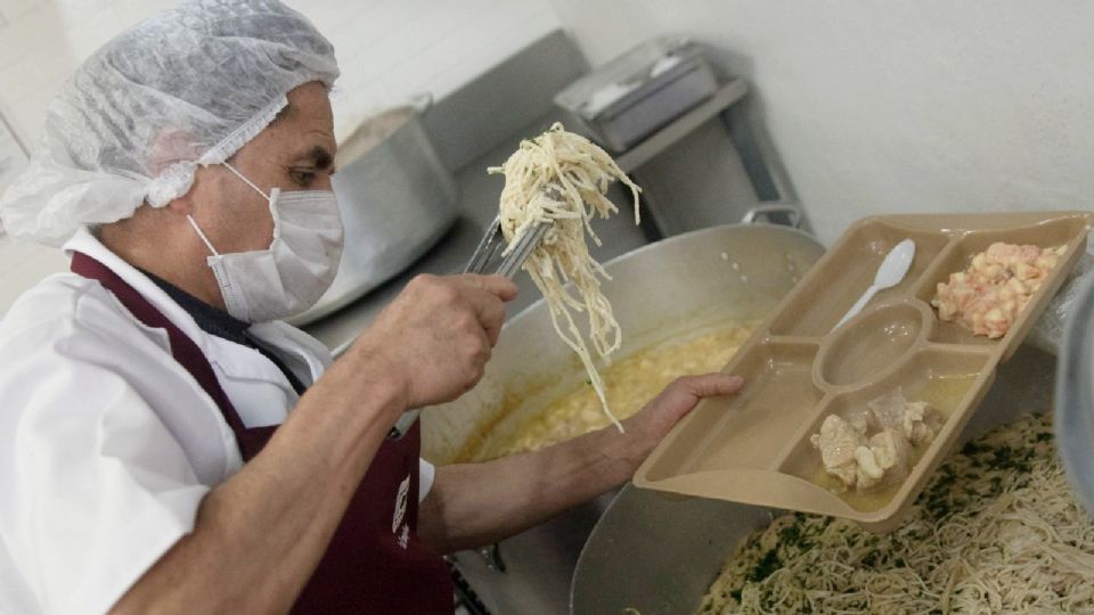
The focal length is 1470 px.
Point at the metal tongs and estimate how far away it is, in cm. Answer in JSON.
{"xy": [481, 268], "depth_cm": 124.6}
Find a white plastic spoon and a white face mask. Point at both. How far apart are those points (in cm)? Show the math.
White plastic spoon: pixel (884, 276), depth ≈ 127.2 cm
White face mask: pixel (284, 257), depth ≈ 123.0 cm
Offset across the image ≈ 51.1 cm
Depth offset = 127.2 - 123.0 = 4.2 cm
Distance = √(offset across the image² + depth offset²) = √(51.1² + 4.2²) = 51.3 cm
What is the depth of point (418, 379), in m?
1.09
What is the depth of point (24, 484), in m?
0.99
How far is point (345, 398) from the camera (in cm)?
105.5
